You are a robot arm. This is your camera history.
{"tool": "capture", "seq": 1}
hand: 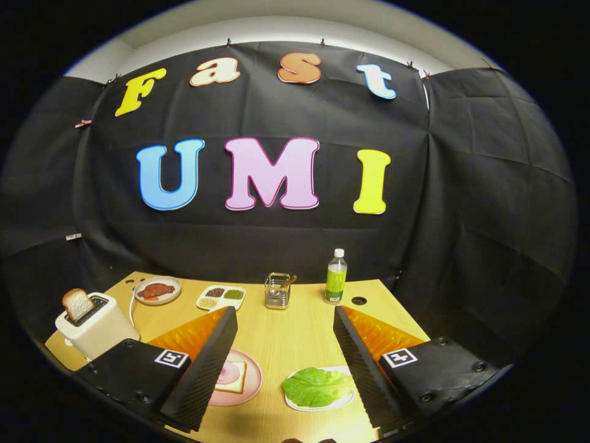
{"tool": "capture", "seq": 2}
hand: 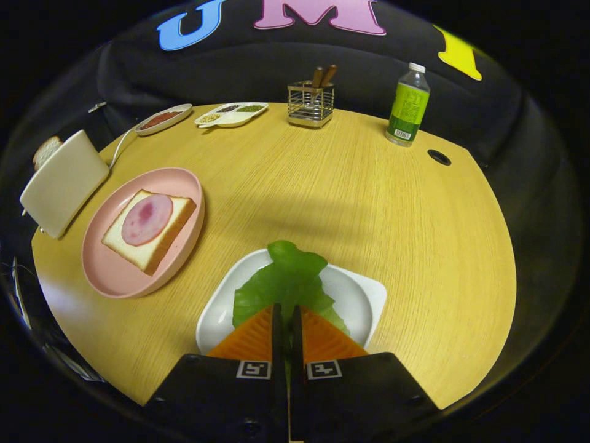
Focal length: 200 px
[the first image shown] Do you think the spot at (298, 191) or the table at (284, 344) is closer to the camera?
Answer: the table at (284, 344)
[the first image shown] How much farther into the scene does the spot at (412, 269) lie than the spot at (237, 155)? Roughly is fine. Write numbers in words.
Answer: two hundred five millimetres
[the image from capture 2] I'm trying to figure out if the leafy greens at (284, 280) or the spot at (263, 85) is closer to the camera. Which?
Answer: the leafy greens at (284, 280)
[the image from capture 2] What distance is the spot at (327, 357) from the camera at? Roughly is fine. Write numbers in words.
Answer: seventy-four millimetres
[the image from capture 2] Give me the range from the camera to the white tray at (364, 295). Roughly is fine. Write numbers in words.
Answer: one hundred sixty-four millimetres
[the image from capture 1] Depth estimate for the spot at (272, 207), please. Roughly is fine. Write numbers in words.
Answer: seven hundred ninety-two millimetres
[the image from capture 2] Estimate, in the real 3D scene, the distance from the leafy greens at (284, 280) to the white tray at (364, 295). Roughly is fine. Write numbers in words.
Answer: seventy-five millimetres
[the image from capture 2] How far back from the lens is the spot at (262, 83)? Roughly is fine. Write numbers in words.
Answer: four hundred ninety millimetres
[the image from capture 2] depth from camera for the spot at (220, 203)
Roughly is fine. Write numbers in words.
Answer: two hundred forty-five millimetres
